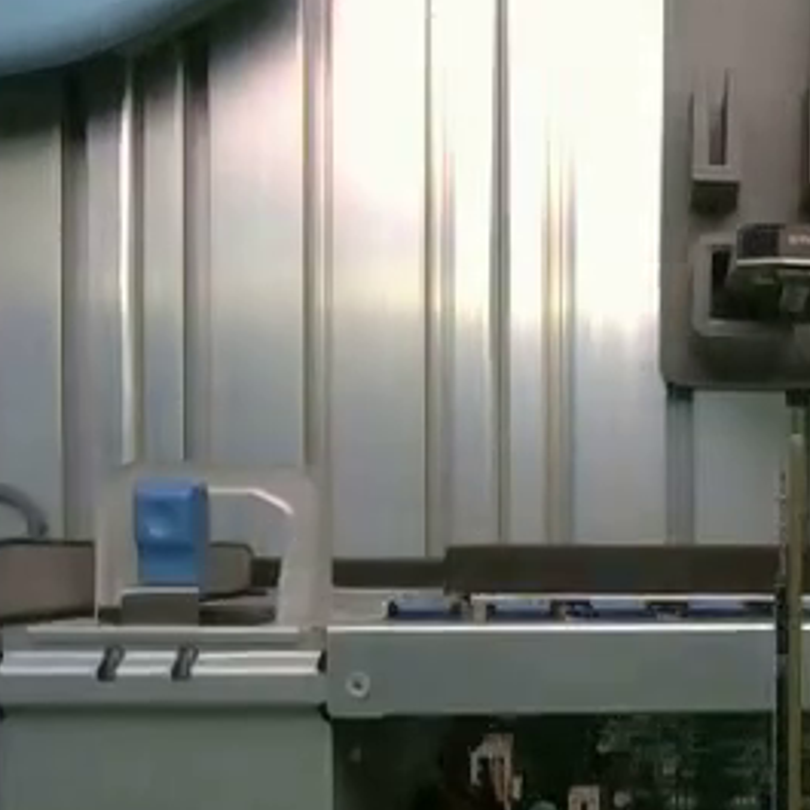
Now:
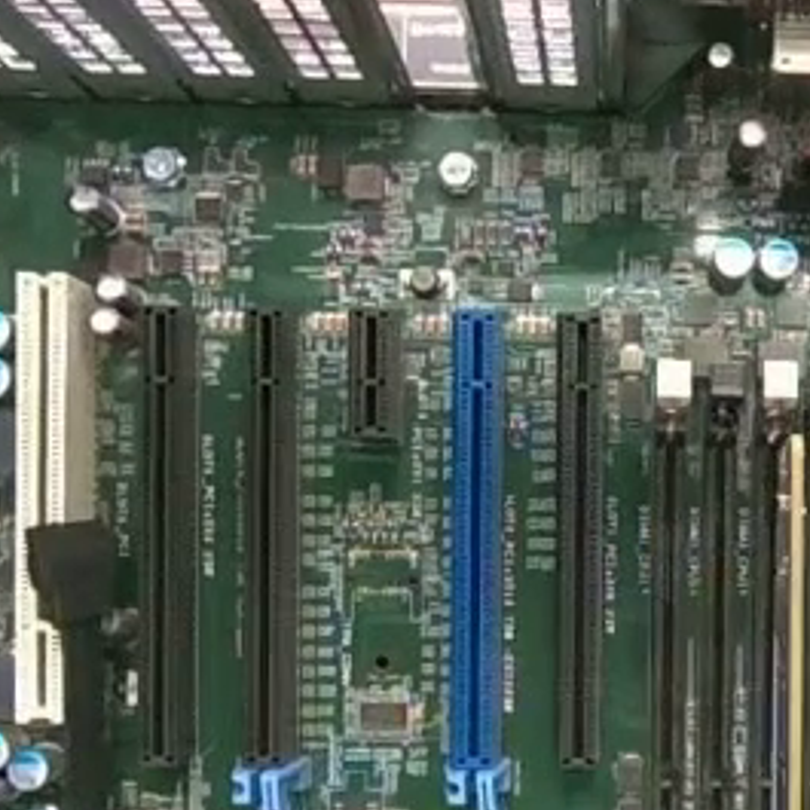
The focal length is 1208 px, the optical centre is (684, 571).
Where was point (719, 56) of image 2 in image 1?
out of view
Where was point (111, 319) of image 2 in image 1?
out of view
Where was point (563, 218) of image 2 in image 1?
out of view
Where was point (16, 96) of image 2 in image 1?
hidden
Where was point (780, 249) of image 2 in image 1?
out of view
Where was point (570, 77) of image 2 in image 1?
out of view
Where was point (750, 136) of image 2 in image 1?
out of view
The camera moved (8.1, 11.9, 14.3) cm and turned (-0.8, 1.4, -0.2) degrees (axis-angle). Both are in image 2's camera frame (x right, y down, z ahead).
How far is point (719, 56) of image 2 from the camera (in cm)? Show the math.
Same point in image 1: out of view, so can't triangulate
Depth ≈ 23.5 cm
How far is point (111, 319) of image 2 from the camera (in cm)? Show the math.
Same point in image 1: out of view, so can't triangulate
Depth ≈ 23.0 cm
